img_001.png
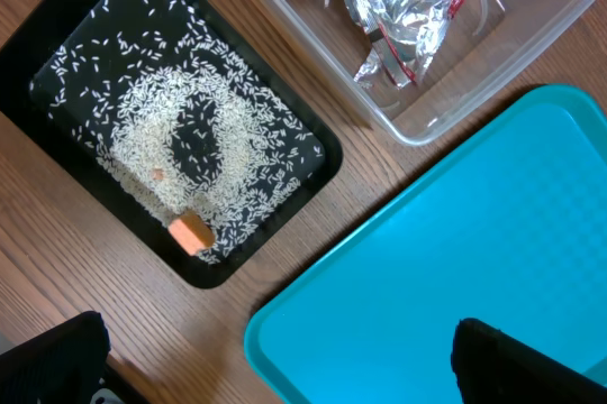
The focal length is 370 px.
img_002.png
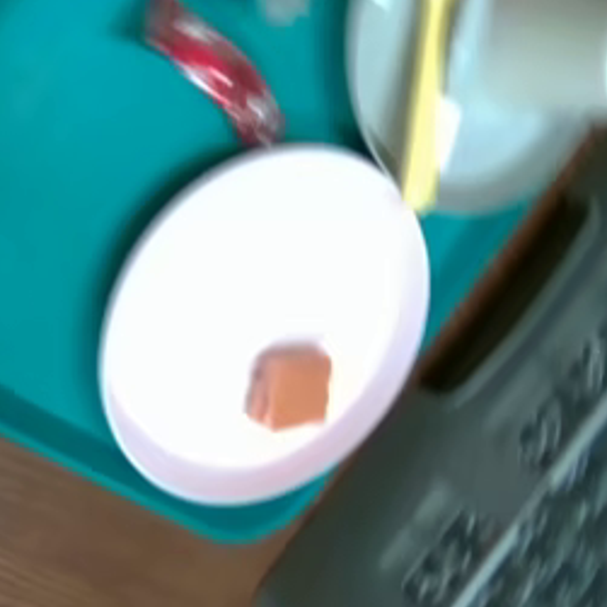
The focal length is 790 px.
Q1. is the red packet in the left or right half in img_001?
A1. right

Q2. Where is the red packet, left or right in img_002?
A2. left

